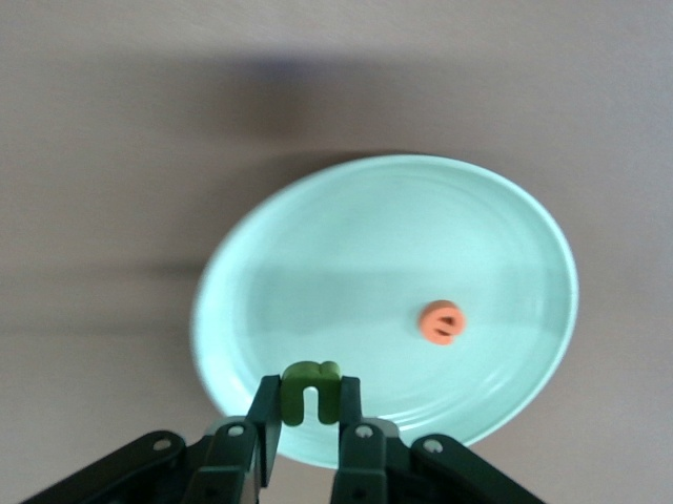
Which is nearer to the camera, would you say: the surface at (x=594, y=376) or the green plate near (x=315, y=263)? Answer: the green plate near (x=315, y=263)
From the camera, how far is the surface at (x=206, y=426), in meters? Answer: 0.263m
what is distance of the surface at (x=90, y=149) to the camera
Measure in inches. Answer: 7.2in
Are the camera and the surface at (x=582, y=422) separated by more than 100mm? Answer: yes
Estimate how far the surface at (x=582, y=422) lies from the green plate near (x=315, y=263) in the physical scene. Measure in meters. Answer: 0.235m
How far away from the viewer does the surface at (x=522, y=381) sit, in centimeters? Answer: 24.0cm
